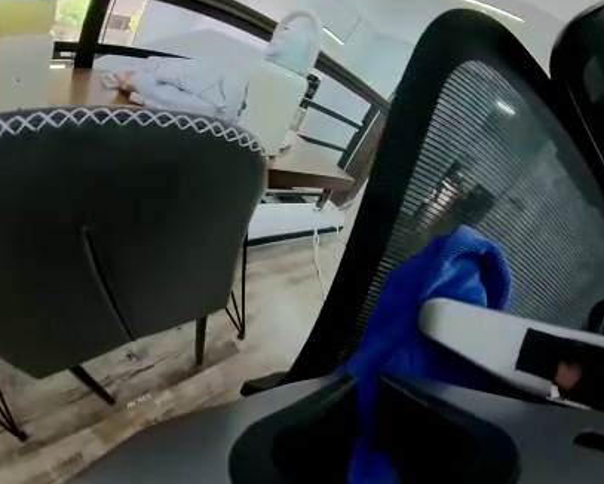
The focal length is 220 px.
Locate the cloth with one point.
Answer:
(435, 291)

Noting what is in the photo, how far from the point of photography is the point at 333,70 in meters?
0.935

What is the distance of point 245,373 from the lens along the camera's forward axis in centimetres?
76.8

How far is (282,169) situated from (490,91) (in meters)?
0.281

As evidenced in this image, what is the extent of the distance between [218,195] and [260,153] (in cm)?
5.2

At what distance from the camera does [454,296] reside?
0.342ft

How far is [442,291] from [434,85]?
6.10 inches

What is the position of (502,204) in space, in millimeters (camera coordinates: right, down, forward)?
(186, -43, 158)

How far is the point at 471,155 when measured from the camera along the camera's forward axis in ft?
0.499

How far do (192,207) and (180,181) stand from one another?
0.110ft

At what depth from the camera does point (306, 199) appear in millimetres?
1825

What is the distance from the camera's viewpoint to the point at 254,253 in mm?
1279

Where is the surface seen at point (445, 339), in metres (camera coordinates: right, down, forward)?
(0.072, 0.050, 0.091)

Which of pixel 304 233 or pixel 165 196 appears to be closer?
pixel 165 196

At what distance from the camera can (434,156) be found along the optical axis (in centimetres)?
15.6

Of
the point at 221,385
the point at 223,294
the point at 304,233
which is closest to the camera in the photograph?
the point at 223,294

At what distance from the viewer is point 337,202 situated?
1.986 metres

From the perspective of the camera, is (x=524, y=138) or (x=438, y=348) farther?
(x=524, y=138)
